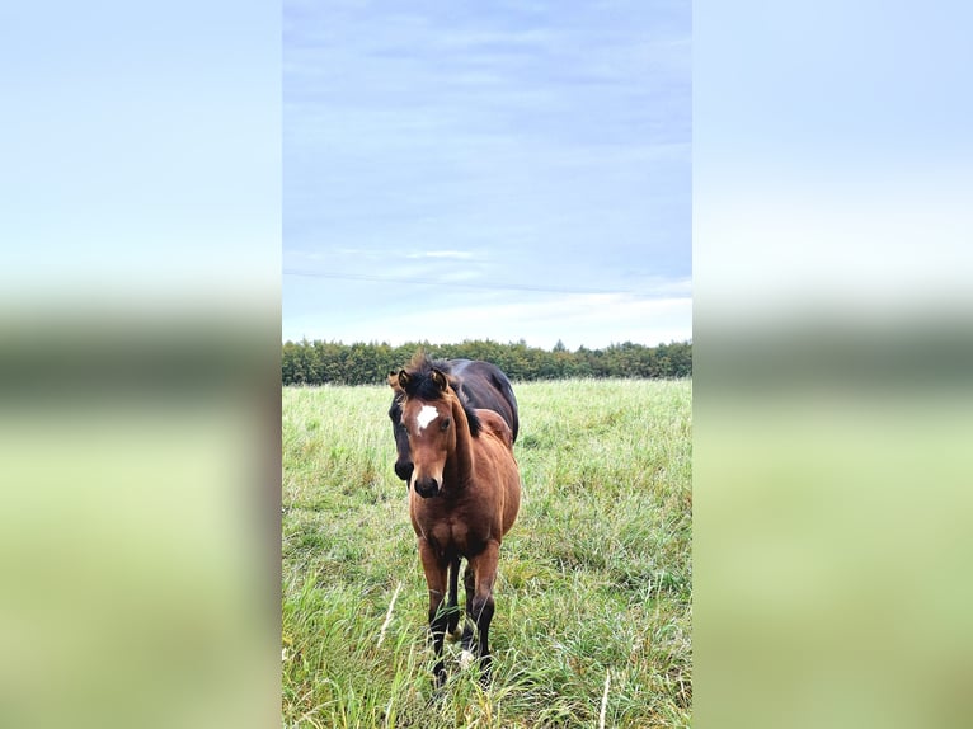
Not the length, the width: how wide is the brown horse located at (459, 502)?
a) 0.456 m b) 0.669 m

a

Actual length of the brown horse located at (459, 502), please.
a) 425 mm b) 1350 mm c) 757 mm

b

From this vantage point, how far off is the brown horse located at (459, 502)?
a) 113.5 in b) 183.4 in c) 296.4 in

b

